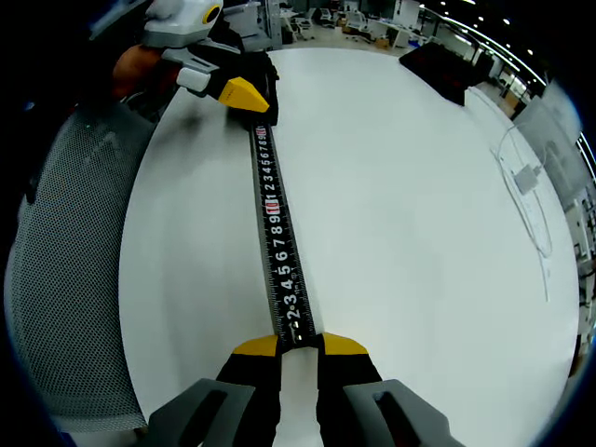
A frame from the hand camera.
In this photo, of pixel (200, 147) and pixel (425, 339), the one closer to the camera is pixel (425, 339).
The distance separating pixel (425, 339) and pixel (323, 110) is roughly 269mm.
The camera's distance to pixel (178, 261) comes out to 147mm.
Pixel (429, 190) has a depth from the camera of 168mm.
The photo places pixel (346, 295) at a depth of 137mm.
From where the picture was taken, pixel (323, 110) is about 210mm away.
